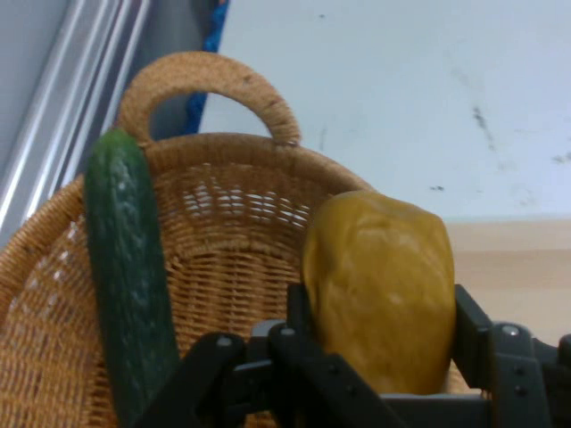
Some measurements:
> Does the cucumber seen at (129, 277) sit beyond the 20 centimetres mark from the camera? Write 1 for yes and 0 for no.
1
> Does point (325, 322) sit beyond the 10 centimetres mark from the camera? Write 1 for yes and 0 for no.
1
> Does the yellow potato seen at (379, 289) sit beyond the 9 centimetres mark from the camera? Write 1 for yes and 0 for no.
1
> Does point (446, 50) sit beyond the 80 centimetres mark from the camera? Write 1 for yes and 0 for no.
0
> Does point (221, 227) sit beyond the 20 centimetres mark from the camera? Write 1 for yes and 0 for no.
1
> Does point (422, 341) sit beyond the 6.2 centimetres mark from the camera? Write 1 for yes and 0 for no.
1
